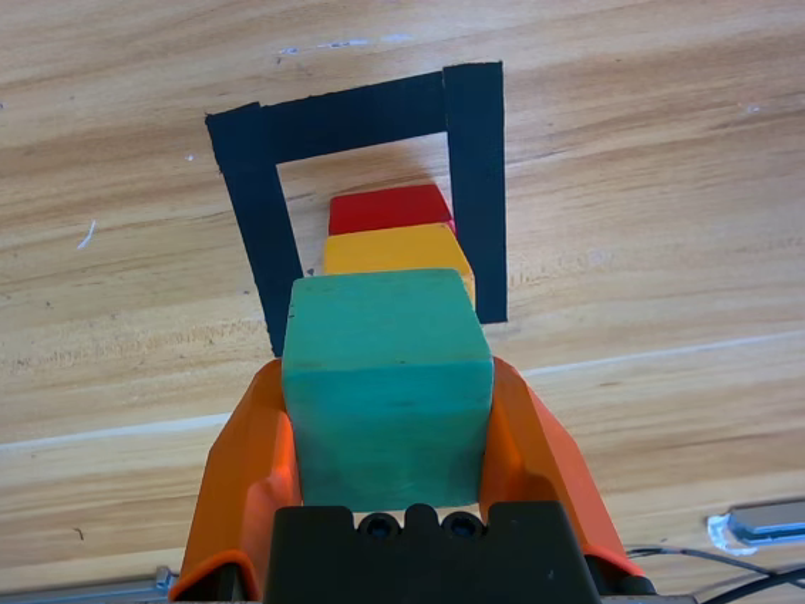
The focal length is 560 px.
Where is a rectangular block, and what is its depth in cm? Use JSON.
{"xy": [386, 351], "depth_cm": 10.9}
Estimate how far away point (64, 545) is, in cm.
31.7
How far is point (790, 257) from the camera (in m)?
0.225
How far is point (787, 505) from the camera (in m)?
0.301
